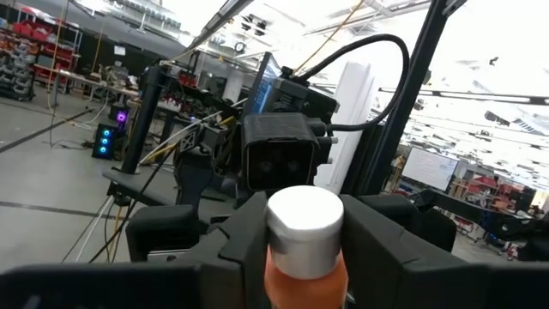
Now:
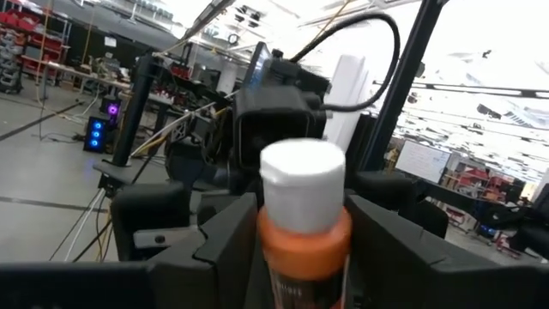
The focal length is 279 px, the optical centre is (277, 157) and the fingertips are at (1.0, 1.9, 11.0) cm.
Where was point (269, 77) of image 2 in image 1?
[277, 98]
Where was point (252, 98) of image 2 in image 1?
[259, 125]
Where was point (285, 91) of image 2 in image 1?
[291, 118]
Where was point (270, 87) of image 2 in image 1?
[277, 114]
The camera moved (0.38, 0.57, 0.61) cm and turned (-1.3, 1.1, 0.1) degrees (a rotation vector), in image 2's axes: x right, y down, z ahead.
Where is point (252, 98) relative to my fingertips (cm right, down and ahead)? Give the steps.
Match in image 1: (259, 125)
Lens distortion: small, but there's too little parallax to triangulate reliably
Estimated depth ≈ 17.2 cm
Right of the camera = (x − centre x) × depth ÷ focal length = (252 − 277) × 17.2 ÷ 279 = -1.5 cm
Down from the camera = (y − centre y) × depth ÷ focal length = (98 − 157) × 17.2 ÷ 279 = -3.6 cm
Offset = (right, down, depth) − fingertips = (-1.5, -3.6, 17.2) − (1.0, 1.9, 11.0) = (-2.5, -5.5, 6.2) cm
Between the fingers? no
